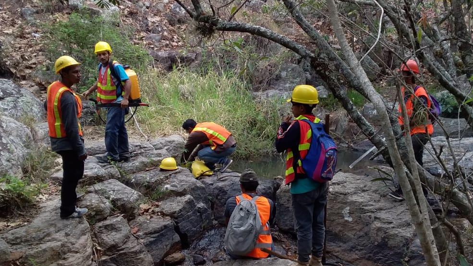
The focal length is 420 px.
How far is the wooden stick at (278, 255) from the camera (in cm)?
436.3
